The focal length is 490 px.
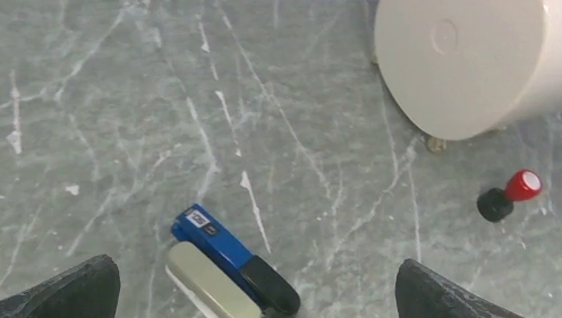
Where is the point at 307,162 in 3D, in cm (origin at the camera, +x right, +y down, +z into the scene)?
(3.1, 0.5, 58.4)

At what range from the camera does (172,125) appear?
0.554 m

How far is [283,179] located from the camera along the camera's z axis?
561 millimetres

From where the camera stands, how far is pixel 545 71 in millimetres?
493

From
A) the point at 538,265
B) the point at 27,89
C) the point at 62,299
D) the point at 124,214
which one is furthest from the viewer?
the point at 538,265

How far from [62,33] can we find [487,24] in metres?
0.467

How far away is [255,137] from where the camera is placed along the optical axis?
58.0cm

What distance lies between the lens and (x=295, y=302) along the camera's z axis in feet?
1.387

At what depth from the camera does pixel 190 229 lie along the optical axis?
0.459 m

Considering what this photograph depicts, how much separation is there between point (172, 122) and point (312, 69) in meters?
0.212

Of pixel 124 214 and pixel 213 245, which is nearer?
pixel 213 245

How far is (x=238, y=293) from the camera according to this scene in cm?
42.2

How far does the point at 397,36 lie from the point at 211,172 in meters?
0.292

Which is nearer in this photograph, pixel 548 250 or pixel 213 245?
pixel 213 245

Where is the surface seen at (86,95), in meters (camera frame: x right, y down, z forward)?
(-0.213, -0.069, 0.540)

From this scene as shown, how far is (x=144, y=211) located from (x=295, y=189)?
0.170 meters

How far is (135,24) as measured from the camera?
0.615 meters

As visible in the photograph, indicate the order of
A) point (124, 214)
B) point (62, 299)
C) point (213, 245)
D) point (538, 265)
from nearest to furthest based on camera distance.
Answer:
point (62, 299) < point (213, 245) < point (124, 214) < point (538, 265)

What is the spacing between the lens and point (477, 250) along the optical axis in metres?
0.592

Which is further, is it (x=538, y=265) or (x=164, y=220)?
(x=538, y=265)

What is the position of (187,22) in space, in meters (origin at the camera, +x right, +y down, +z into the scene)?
(-0.120, -0.174, 0.644)

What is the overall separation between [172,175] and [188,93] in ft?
0.377

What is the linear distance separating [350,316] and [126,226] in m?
0.245
